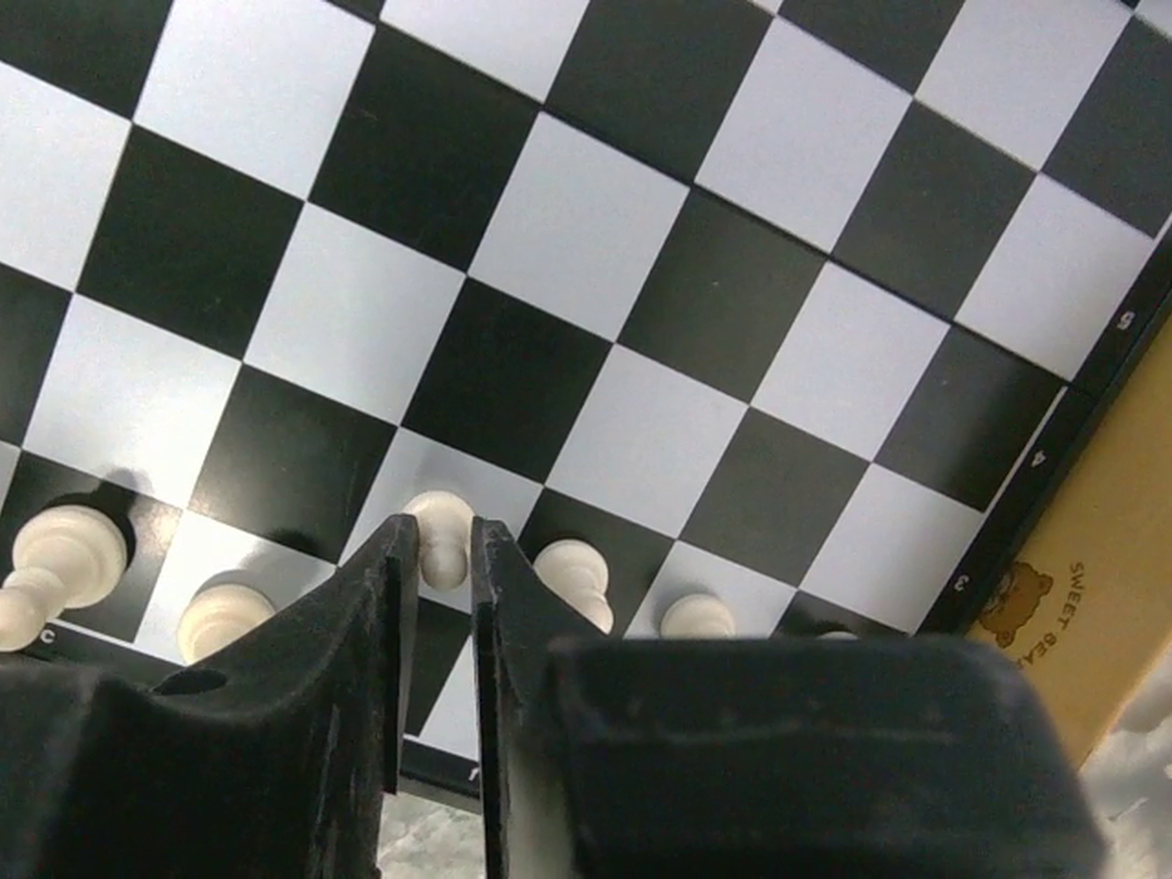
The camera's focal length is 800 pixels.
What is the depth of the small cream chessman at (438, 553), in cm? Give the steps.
Real size ≈ 1.9 cm
Edge pixels: (438, 491), (438, 590)
Size in the image = 590 − 491 = 99 px
Distance = focal length × real size / size in the image = 800 × 1.9 / 99 = 15.4 cm
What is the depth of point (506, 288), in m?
0.150
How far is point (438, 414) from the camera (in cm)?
15.5
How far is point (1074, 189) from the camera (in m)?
0.157
